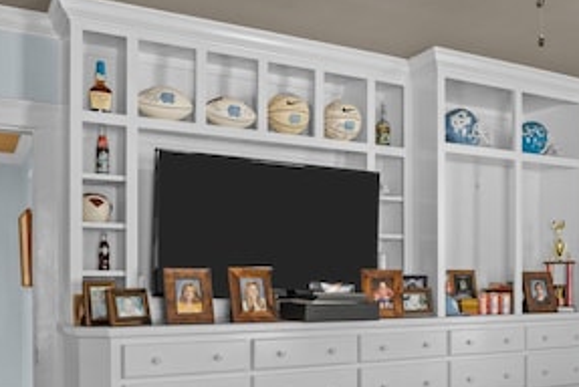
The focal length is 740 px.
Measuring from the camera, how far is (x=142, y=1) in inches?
146

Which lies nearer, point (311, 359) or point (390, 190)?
point (311, 359)

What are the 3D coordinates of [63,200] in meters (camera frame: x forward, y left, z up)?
(3.87, 1.11, -0.05)

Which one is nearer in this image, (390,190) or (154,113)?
(154,113)

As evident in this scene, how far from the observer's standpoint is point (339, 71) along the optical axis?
14.4 ft

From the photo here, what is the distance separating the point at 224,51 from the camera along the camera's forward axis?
13.2ft

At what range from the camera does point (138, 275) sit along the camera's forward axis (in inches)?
151

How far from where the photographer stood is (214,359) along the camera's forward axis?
344 cm

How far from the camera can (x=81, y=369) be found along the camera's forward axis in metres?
3.30

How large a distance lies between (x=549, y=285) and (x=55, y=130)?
304cm

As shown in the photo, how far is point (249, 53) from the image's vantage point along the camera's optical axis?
4.11m

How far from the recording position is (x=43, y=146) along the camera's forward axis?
3897mm

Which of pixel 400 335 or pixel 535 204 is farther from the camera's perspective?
pixel 535 204

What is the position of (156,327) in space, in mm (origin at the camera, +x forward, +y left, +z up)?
(3340, 586, -602)

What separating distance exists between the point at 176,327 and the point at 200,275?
1.36 feet

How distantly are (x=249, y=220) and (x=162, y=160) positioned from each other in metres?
0.54

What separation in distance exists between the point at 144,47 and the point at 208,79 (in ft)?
1.30

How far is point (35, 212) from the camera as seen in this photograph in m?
3.87

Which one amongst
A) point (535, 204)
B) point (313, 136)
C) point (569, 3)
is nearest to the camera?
point (569, 3)

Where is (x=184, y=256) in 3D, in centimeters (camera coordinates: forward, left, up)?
(384, 52, -33)

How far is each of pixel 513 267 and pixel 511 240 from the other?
275 mm

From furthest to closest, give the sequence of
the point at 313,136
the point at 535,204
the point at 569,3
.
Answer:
the point at 535,204 → the point at 313,136 → the point at 569,3

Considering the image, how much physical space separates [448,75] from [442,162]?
1.67ft
